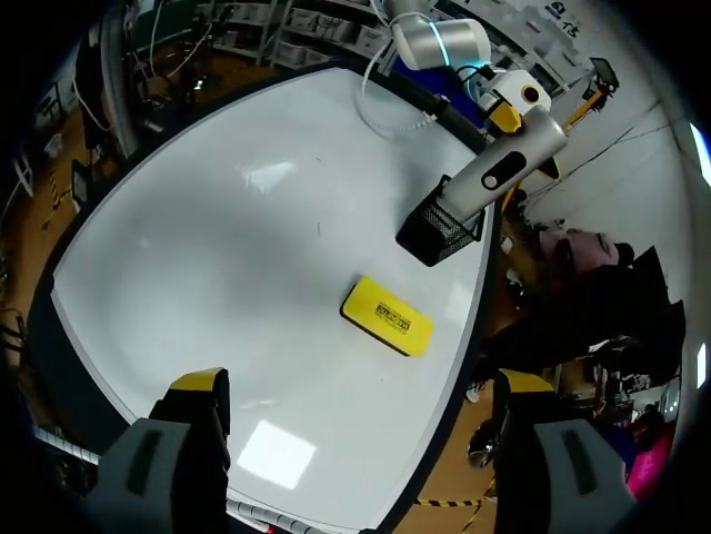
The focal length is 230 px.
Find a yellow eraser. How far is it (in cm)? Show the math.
Position in the image: (371, 306)
Edge pixels: (376, 337), (401, 300)
Size in pixels = √((401 − 376)² + (337 − 300)²) = 45 px
Physical size ≈ 5.3 cm
Depth = focal length × physical size ÷ size in pixels = 230 × 5.3 ÷ 45 = 27.1 cm
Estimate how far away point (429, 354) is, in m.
0.290
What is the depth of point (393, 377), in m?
0.261
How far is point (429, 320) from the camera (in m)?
0.278
